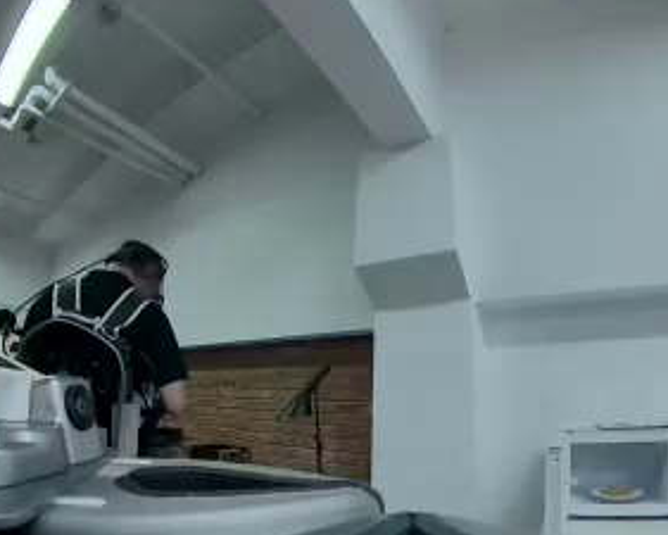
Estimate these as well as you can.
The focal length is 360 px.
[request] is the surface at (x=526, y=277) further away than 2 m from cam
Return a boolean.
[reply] False
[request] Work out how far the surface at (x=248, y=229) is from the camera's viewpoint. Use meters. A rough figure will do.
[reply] 2.2
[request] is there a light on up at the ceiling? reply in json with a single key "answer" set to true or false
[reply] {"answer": true}
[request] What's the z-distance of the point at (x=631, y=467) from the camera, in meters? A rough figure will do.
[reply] 0.8
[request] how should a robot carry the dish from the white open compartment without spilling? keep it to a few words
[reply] keep it level and move slowly
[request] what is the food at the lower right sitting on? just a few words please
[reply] a plate
